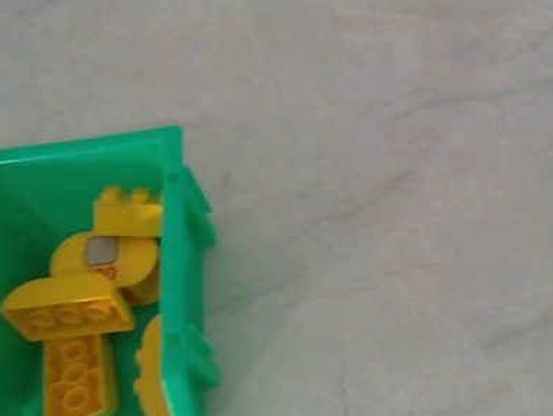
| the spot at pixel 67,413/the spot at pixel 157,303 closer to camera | the spot at pixel 67,413 |
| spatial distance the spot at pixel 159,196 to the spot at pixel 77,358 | 0.101 m |
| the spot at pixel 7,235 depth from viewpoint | 0.331 m |
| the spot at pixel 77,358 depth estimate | 0.317 m |
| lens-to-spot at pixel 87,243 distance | 0.343 m |
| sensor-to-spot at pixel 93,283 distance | 0.308 m |
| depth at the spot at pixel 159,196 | 0.338 m |
